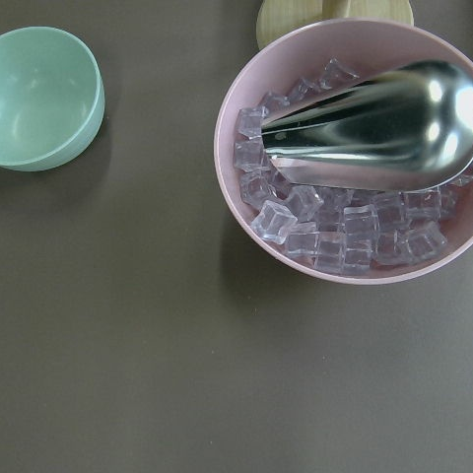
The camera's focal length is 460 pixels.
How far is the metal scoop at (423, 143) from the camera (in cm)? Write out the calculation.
True size ~ 8.1 cm
Endpoints: (399, 69), (437, 185)
Size in pixels = sqrt((437 - 399)**2 + (185 - 69)**2) = 122 px
Distance from the camera = focal length * true size / size in pixels = 460 * 8.1 / 122 = 30.5 cm
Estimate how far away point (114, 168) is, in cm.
42.4
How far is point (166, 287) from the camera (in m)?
0.390
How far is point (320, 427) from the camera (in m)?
0.352
